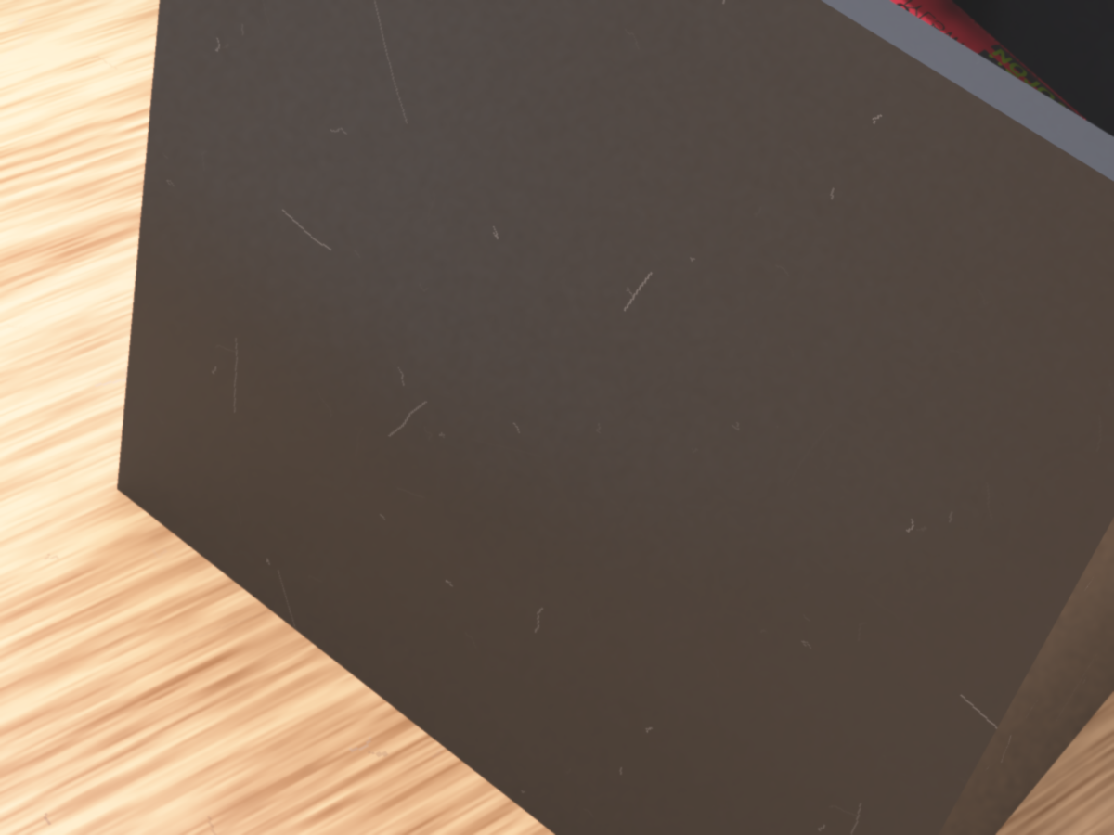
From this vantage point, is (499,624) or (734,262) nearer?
(734,262)

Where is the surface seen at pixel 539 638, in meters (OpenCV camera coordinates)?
(-0.003, 0.044, 0.476)

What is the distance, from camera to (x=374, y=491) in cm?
48.5

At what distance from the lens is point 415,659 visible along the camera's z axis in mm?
507

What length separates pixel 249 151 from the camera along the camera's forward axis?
0.454 metres

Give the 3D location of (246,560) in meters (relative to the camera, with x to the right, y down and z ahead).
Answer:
(-0.068, 0.032, 0.530)

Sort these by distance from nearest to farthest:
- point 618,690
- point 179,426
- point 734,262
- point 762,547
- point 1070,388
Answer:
point 1070,388 → point 734,262 → point 762,547 → point 618,690 → point 179,426

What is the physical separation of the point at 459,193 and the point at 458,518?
0.077 metres

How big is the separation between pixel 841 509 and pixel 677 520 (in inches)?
1.52

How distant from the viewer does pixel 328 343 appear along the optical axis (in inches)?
18.50

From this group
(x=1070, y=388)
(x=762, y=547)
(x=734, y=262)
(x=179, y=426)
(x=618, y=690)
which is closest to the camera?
(x=1070, y=388)

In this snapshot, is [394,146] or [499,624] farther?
[499,624]

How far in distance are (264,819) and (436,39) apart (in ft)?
0.582

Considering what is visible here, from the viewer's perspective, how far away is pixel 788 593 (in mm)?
422

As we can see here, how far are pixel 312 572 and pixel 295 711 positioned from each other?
30 mm

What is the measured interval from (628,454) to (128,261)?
0.212 m

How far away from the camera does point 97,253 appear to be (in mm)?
599

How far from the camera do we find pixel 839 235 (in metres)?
0.372

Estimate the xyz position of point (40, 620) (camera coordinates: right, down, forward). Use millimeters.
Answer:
(-112, 44, 520)

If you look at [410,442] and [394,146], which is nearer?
[394,146]

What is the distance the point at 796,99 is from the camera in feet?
1.193

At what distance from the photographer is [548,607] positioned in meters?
0.469

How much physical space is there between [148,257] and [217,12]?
7.2 cm
